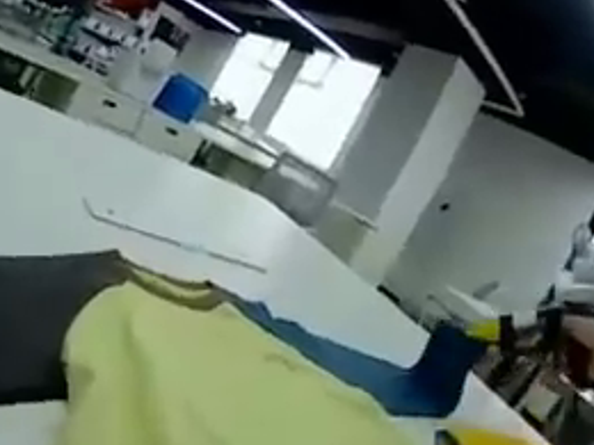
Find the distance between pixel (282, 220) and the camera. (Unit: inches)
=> ~50.8 in.
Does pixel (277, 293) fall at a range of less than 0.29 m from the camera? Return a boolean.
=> False
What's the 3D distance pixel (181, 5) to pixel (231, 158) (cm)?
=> ~369.8 cm.
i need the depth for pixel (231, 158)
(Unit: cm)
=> ~357.5 cm.
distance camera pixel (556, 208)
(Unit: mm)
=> ~4656 mm.
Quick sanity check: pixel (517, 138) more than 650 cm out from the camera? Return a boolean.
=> False
